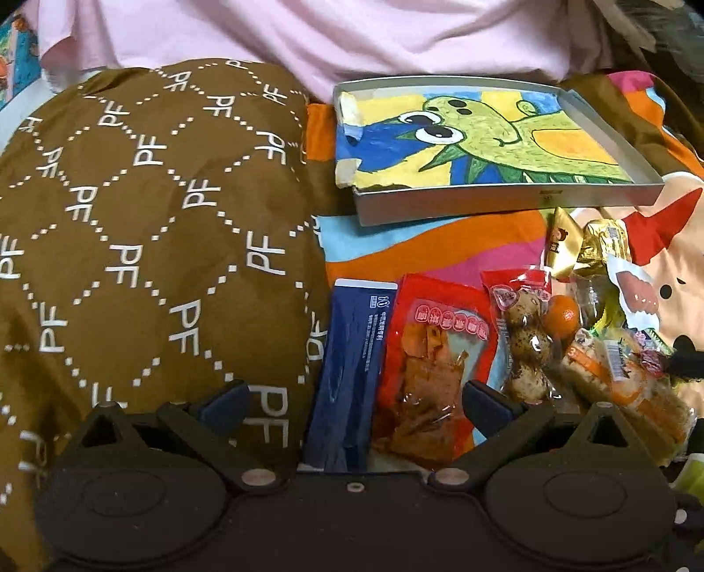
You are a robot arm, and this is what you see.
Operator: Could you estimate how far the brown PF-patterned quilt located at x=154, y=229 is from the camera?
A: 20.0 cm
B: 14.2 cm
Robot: A
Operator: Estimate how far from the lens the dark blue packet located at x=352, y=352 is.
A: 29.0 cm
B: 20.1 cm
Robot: B
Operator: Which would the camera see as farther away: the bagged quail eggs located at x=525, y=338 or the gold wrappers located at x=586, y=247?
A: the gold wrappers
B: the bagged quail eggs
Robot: A
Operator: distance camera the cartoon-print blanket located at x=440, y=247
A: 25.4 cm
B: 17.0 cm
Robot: A
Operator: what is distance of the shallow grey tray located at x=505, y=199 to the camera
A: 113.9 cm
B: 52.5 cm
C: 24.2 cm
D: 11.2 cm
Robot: C
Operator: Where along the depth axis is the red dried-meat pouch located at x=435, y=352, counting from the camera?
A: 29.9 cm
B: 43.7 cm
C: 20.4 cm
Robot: C
